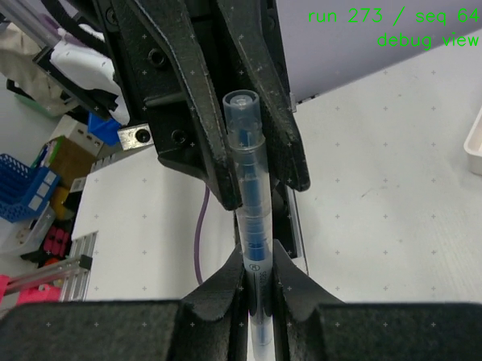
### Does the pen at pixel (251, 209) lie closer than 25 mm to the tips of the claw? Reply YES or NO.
NO.

